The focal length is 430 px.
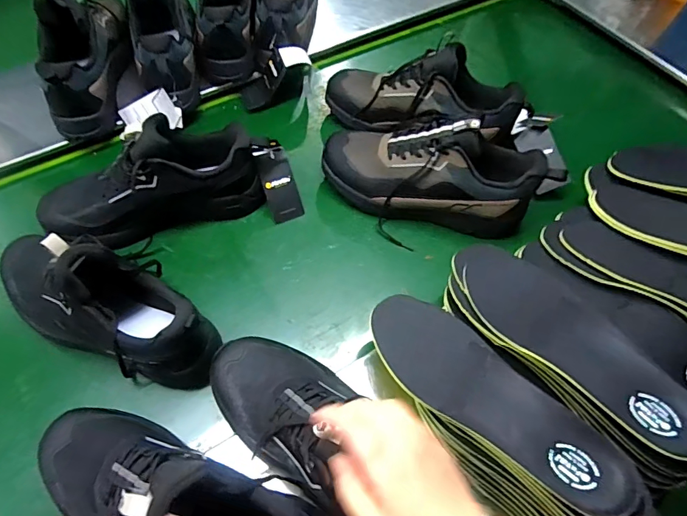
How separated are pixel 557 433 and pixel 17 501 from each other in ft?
1.96

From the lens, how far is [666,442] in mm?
416

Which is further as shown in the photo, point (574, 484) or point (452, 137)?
point (452, 137)

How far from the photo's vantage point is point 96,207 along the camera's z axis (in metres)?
0.56

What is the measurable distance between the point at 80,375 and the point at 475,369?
19.21 inches

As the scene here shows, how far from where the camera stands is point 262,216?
26.66 inches

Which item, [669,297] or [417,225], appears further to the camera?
[417,225]

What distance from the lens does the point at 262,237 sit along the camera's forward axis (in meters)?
0.66

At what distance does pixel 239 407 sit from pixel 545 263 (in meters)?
0.45

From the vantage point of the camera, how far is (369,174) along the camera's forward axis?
2.192 ft

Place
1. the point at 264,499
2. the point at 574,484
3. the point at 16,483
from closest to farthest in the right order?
1. the point at 264,499
2. the point at 574,484
3. the point at 16,483

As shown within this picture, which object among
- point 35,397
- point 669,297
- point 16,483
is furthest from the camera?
point 669,297

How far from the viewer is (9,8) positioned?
123.8 cm

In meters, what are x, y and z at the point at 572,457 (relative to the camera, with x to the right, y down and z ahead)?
(0.211, 0.186, 0.418)

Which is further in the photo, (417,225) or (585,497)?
(417,225)

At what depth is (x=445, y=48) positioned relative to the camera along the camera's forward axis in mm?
674

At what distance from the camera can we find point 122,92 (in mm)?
766

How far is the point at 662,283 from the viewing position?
0.57 metres

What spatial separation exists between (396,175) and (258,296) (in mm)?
268

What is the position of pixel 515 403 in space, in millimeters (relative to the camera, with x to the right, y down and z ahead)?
(174, 150, 456)

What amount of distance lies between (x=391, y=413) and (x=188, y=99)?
639 mm

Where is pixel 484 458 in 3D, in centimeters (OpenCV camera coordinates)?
(14.3, 20.7, 45.1)

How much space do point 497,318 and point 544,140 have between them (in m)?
0.37
